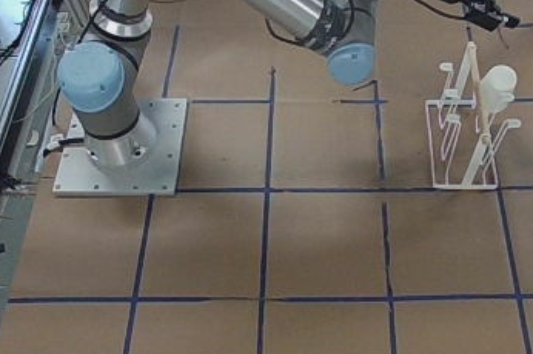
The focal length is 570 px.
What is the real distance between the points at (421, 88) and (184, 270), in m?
0.673
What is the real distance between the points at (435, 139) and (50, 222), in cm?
82.0
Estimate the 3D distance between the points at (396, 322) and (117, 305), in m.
0.517
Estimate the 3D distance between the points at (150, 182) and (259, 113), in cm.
28.8
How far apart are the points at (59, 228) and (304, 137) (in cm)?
53.7
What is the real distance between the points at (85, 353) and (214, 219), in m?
0.343
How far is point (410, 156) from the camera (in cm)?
122.1
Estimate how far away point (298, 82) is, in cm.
133.6
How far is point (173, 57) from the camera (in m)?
1.367
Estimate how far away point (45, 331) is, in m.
1.033
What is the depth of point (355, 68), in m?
0.913
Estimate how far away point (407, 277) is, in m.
1.082
